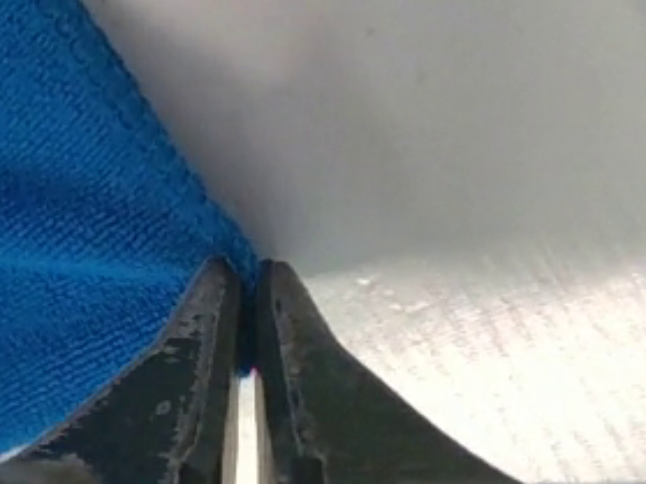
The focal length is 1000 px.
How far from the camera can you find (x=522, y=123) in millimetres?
144

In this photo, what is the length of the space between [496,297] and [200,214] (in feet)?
0.156

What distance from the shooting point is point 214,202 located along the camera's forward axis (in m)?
0.161

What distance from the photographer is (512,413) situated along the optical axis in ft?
0.543

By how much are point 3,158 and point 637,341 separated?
10.3 cm

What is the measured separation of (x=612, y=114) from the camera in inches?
5.49

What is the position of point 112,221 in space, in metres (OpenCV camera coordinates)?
(-0.034, -0.003, 0.161)

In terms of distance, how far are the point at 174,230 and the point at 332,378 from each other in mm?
67

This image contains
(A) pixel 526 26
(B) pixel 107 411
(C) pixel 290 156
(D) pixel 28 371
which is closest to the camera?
(B) pixel 107 411

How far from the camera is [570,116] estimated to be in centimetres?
14.1

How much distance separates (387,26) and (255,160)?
0.102 feet

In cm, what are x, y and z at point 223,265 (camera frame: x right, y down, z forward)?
(-1.5, 0.4, 14.9)

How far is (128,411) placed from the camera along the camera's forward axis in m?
0.091

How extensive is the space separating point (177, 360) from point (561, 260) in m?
0.069

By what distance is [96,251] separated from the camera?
16.3 centimetres

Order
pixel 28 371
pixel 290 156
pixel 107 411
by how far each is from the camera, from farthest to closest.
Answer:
pixel 28 371 > pixel 290 156 > pixel 107 411

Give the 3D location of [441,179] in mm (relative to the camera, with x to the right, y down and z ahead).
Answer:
(17, -9, 152)

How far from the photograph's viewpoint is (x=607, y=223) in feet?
0.483

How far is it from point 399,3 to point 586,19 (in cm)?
2.5

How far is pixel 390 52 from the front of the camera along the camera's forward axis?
144 millimetres

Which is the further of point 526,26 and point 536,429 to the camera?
point 536,429

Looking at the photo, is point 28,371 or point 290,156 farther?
point 28,371
